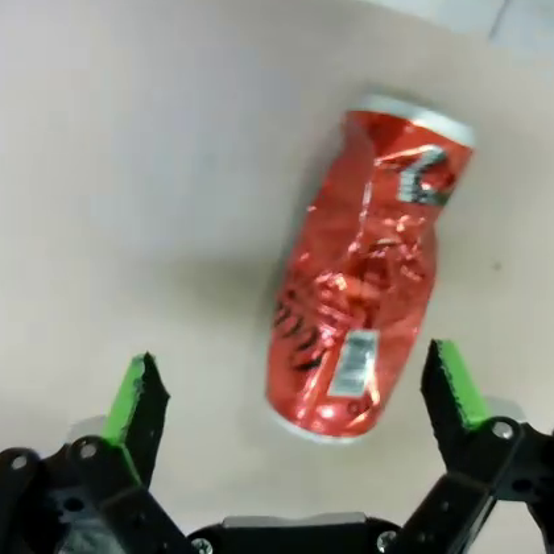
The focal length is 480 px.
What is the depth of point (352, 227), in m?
0.157
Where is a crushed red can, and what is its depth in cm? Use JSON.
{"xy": [360, 271], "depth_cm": 16.0}
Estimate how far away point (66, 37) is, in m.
0.177
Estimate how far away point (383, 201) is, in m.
0.152
